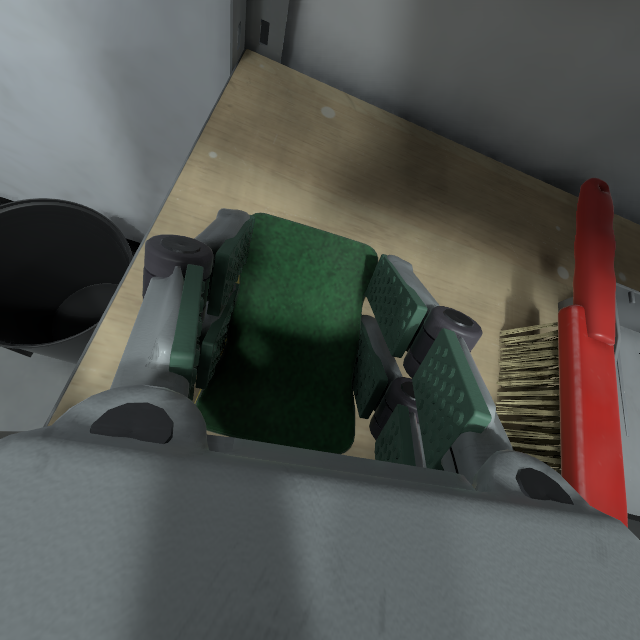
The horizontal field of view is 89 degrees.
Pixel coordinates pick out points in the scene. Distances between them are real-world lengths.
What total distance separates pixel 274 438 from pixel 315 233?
9.0 cm

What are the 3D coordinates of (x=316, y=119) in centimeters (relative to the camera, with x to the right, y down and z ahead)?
(-0.3, -18.8, 30.4)

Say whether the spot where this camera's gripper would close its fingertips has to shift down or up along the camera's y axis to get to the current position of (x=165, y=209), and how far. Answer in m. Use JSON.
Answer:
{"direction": "up", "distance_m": 0.075}

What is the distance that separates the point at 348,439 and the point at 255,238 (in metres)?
0.092

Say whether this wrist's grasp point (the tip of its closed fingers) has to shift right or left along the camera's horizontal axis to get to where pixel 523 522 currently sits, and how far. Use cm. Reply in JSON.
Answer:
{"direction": "right", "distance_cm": 3.1}

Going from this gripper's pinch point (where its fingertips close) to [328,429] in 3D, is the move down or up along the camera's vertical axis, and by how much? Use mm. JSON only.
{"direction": "down", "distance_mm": 47}

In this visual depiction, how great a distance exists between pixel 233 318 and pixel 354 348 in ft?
0.165

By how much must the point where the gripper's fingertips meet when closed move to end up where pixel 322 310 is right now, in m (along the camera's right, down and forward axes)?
(0.007, 0.001, 0.010)

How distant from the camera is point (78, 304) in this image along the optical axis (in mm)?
716

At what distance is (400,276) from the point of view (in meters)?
0.117

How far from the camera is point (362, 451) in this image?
0.218 m

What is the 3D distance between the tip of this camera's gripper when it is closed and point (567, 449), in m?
0.193

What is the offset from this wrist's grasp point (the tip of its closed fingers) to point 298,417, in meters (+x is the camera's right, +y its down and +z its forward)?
(-0.002, 0.042, -0.005)

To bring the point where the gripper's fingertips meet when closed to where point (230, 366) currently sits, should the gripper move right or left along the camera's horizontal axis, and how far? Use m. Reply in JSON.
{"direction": "left", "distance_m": 0.027}

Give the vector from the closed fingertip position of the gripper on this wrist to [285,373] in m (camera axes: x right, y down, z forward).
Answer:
(-0.007, 0.026, -0.001)

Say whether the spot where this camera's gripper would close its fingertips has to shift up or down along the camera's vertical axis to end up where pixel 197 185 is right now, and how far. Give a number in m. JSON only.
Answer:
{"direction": "up", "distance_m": 0.098}

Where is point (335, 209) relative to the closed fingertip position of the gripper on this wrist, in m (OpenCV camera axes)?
(0.019, -0.089, 0.148)

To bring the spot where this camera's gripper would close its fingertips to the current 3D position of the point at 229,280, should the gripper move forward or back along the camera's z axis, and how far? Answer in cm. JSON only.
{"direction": "back", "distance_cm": 3.2}

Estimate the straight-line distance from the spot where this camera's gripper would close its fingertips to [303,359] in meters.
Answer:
0.021

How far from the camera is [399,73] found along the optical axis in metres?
0.319
